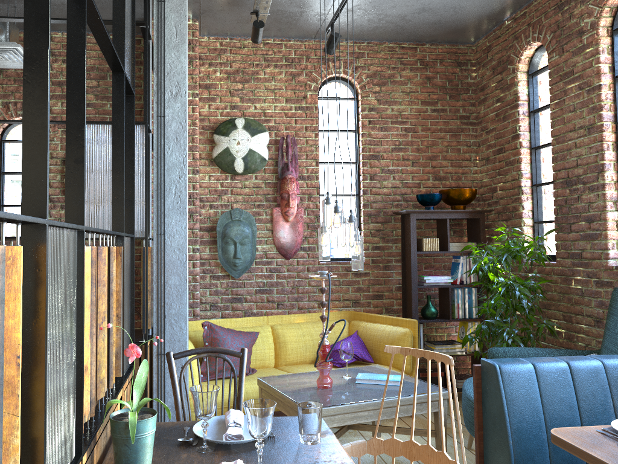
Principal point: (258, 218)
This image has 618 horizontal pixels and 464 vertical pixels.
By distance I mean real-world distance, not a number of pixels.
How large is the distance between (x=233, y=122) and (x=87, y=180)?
6.64ft

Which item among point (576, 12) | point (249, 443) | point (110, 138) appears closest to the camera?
point (249, 443)

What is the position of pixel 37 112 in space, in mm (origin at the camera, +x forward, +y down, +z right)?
(1084, -215, -452)

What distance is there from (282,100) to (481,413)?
3.29 m

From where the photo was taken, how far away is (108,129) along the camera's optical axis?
120 inches

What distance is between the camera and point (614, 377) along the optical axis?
244 centimetres

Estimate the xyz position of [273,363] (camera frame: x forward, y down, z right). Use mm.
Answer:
(4407, 1201, 124)

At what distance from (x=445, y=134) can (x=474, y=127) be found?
12.0 inches

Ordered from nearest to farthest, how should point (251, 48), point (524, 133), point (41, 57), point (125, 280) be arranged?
point (41, 57), point (125, 280), point (524, 133), point (251, 48)

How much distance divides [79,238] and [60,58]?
3.90 meters

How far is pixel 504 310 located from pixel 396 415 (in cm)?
241

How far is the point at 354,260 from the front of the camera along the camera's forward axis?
3.40 metres

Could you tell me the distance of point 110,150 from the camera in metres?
3.05

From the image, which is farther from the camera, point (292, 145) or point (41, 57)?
point (292, 145)

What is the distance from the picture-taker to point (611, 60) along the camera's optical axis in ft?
11.7

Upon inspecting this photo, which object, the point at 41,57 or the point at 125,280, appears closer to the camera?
the point at 41,57

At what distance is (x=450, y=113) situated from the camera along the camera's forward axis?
5149 millimetres

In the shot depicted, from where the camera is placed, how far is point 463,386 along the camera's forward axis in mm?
3336

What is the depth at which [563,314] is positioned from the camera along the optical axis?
392 cm

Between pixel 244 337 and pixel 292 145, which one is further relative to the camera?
pixel 292 145

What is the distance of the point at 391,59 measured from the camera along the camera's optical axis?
5.12 m

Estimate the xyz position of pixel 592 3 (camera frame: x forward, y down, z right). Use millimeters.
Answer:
(3616, -1460, 2270)

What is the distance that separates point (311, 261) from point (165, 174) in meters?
2.04
